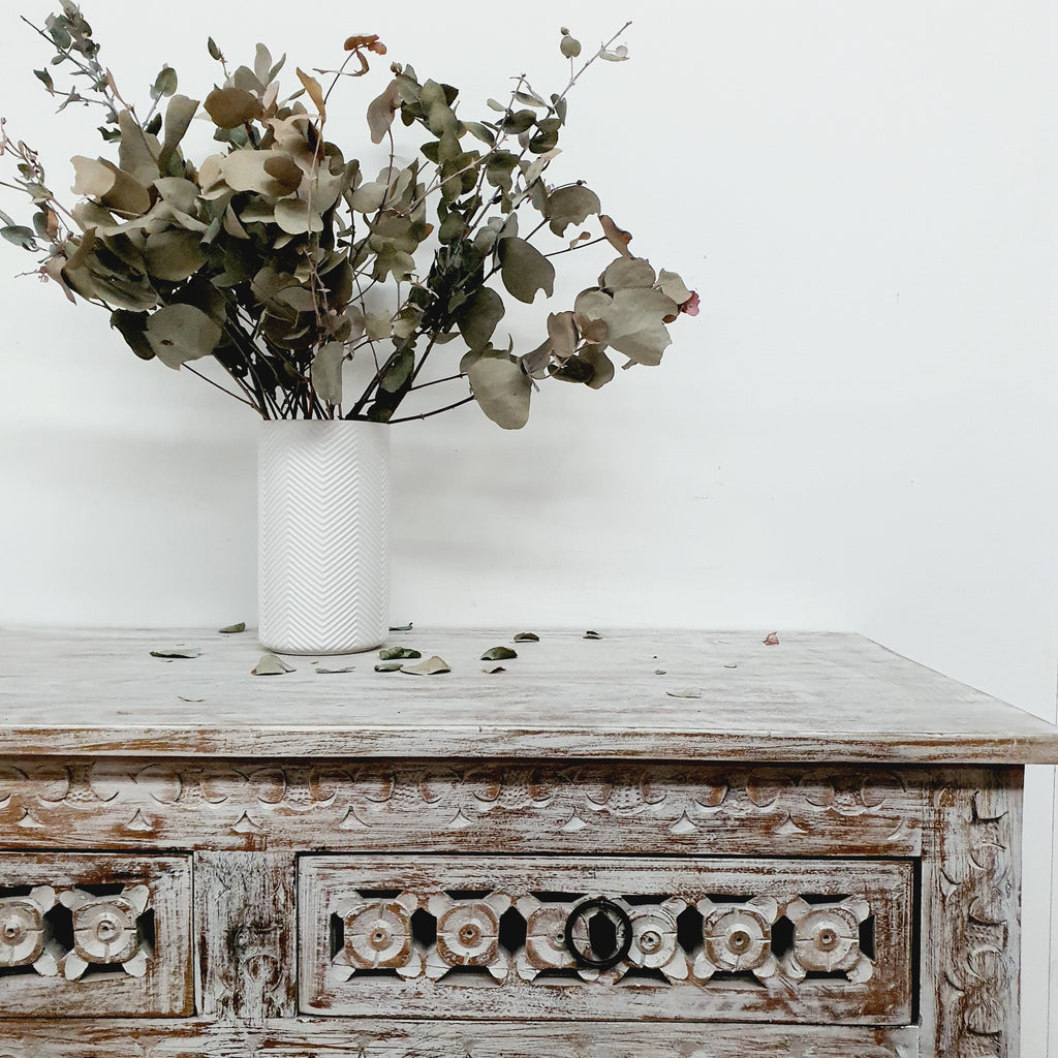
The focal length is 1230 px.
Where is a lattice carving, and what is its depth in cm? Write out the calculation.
Position in the image: (574, 934)
Endpoints: (342, 934), (858, 942)
Size in pixels = √((858 - 342)² + (942 - 934)²) = 516 px
Physical size ≈ 36.4 cm
Depth = focal length · physical size / size in pixels = 1230 · 36.4 / 516 = 86.8 cm
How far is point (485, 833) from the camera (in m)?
0.869
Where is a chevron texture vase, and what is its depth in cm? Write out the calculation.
Position in the image: (322, 536)
Endpoints: (320, 653), (324, 423)
Size in pixels = √((324 - 320)² + (653 - 423)²) = 230 px
Physical size ≈ 20.1 cm
Depth = focal length · physical size / size in pixels = 1230 · 20.1 / 230 = 107.5 cm
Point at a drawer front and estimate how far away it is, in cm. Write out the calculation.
Position in the image: (608, 936)
Endpoints: (299, 932), (908, 940)
Size in pixels = √((908 - 299)² + (940 - 932)²) = 609 px
Physical size ≈ 43.0 cm
Depth = focal length · physical size / size in pixels = 1230 · 43.0 / 609 = 86.8 cm
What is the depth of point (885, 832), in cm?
86.7
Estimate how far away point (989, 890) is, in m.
0.859
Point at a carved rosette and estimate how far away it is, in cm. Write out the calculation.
Position in the image: (106, 931)
Endpoints: (75, 979), (132, 885)
Size in pixels = √((132 - 75)² + (979 - 885)²) = 110 px
Physical size ≈ 7.7 cm
Depth = focal length · physical size / size in pixels = 1230 · 7.7 / 110 = 86.1 cm
